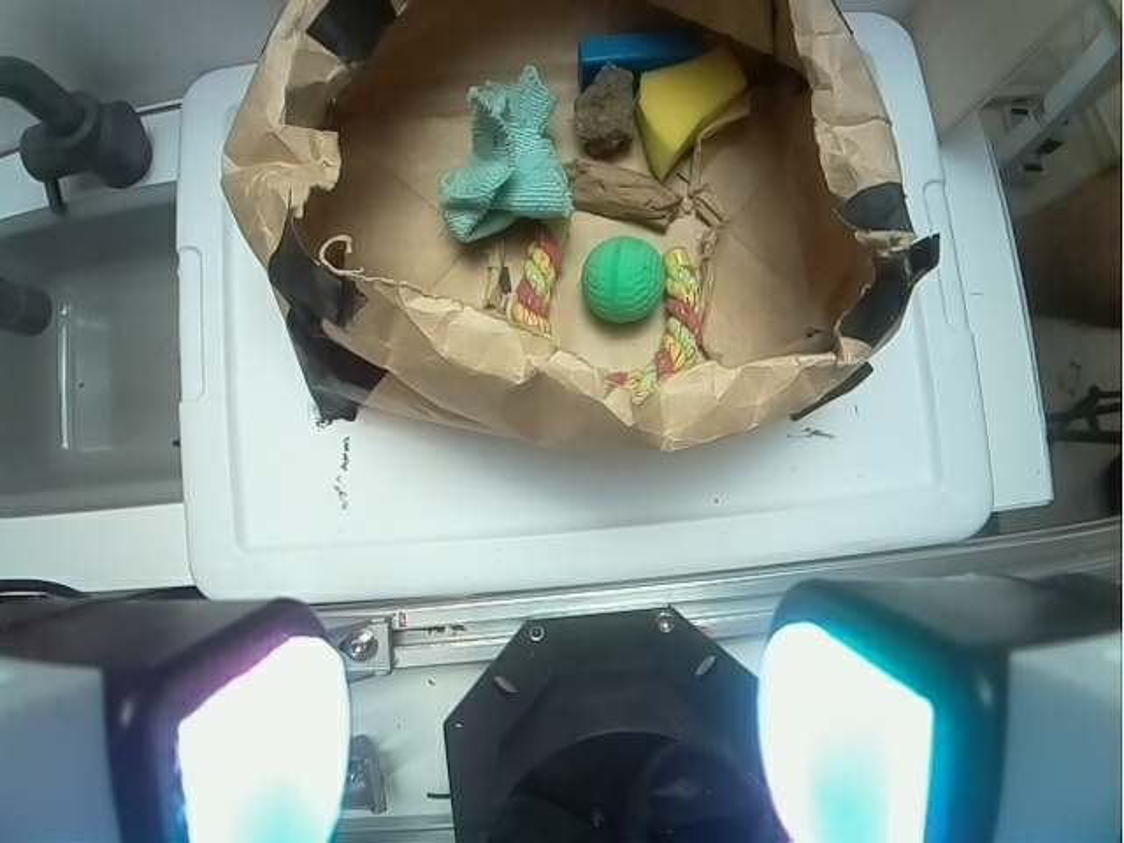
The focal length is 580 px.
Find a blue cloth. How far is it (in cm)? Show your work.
Pixel: (513, 176)
Edges: (488, 82), (509, 223)
Apparent size = sqrt((509 - 488)**2 + (223 - 82)**2) = 143 px
True size ~ 6.2 cm
Depth = focal length * true size / apparent size = 580 * 6.2 / 143 = 25.1 cm
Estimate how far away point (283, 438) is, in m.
0.29
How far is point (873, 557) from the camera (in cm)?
28.0
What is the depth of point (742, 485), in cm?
28.1
